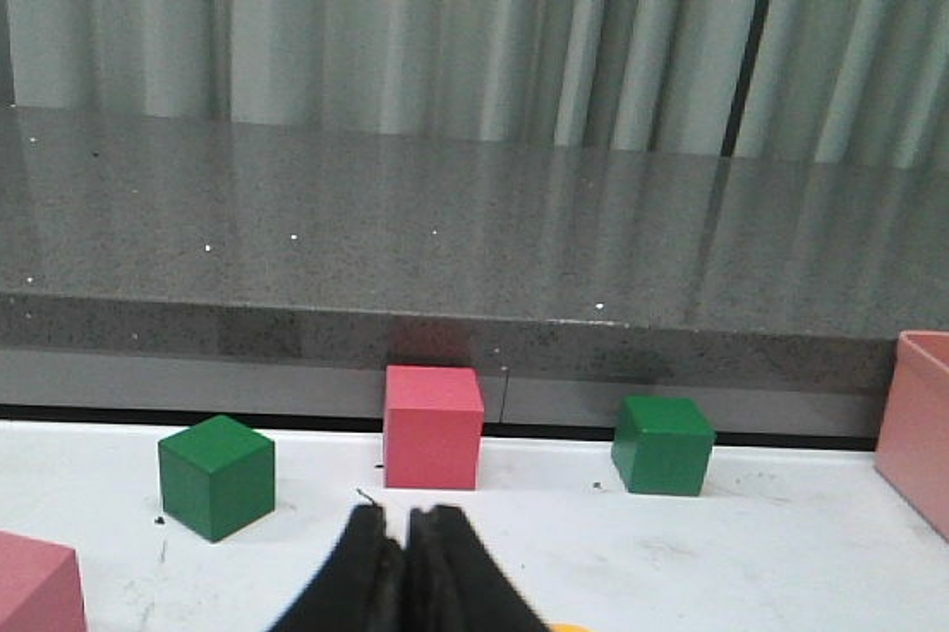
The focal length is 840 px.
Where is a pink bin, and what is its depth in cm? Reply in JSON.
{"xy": [920, 447], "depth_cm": 55.1}
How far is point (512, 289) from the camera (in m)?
0.62
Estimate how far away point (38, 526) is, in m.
0.48
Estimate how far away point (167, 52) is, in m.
1.09
